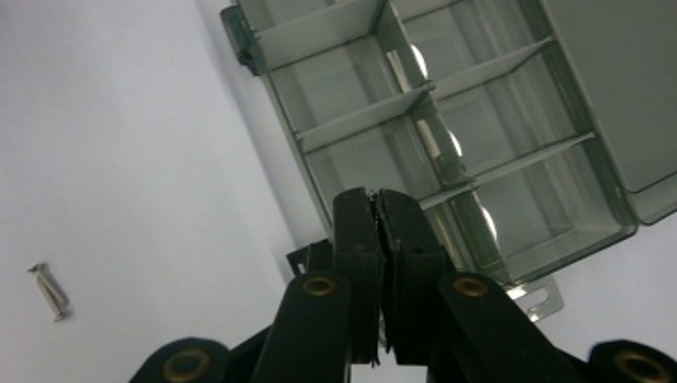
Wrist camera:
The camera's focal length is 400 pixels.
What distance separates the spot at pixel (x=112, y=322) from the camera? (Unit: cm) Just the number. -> 20.0
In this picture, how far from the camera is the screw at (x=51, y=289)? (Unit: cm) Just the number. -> 19.8
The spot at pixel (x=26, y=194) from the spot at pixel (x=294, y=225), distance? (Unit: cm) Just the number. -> 13.6
